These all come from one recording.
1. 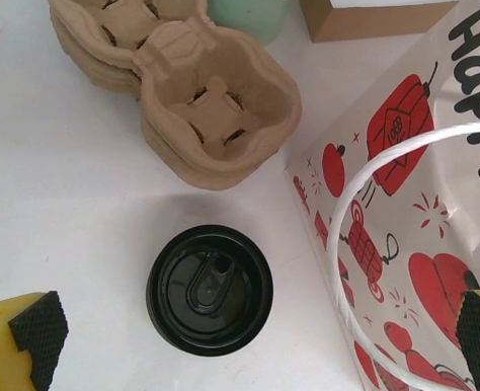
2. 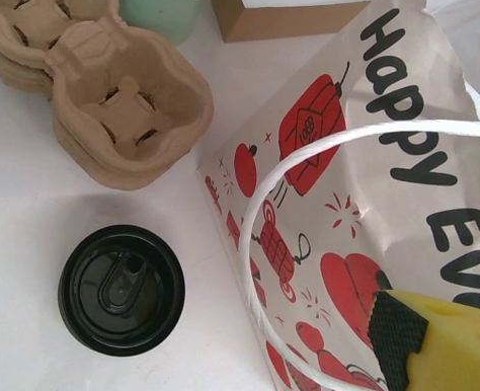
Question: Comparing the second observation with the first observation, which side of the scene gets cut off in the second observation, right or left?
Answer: left

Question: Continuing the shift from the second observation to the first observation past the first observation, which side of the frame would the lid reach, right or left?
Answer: right

